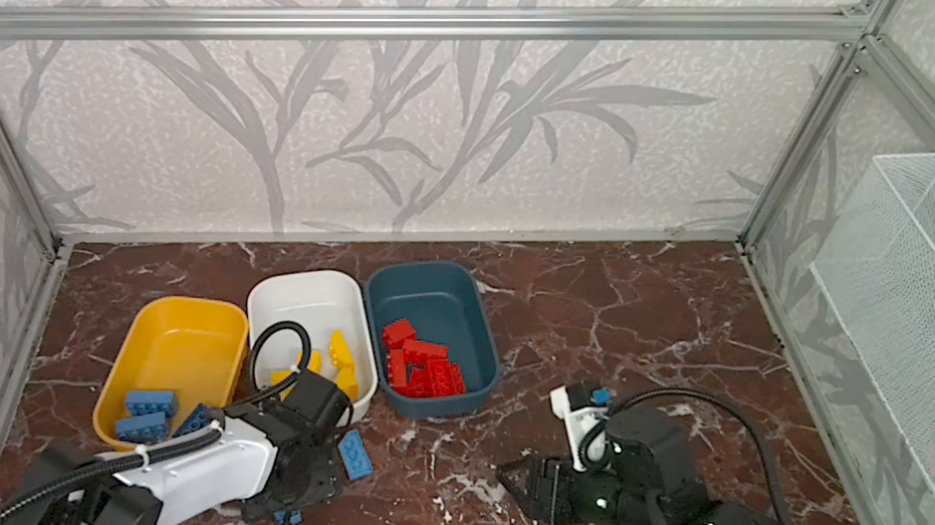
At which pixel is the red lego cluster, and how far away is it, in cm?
(418, 368), 103.8 cm
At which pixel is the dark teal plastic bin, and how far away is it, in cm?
(447, 301), 113.6 cm
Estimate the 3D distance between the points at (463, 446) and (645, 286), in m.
0.422
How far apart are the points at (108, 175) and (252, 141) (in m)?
0.241
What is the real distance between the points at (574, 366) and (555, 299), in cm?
12.9
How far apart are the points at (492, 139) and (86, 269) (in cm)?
68.2
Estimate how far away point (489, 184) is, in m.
1.200
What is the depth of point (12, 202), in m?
1.150
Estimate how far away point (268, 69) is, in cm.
103.7
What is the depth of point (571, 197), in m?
1.225
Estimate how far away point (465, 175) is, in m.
1.184
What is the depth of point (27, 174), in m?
1.146
